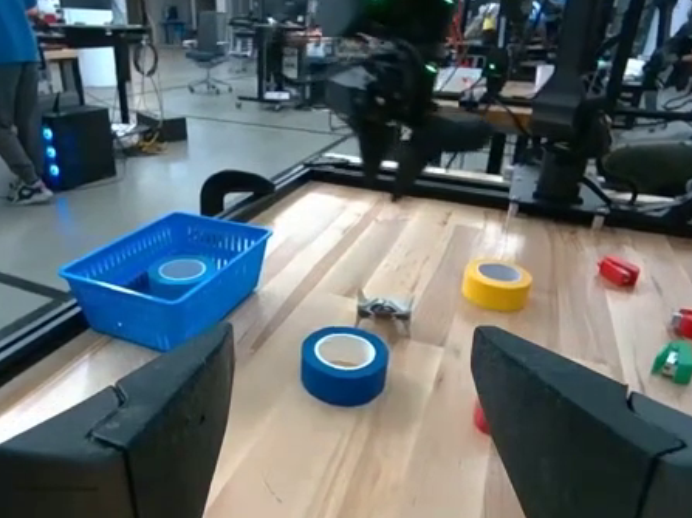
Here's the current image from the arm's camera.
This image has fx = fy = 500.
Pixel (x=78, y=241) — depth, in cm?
229.6cm
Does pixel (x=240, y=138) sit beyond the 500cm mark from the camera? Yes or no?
No
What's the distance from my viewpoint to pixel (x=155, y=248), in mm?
473mm
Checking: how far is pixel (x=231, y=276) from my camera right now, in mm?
414mm
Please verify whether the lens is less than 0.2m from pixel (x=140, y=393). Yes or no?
Yes
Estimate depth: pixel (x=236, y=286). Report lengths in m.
0.428m
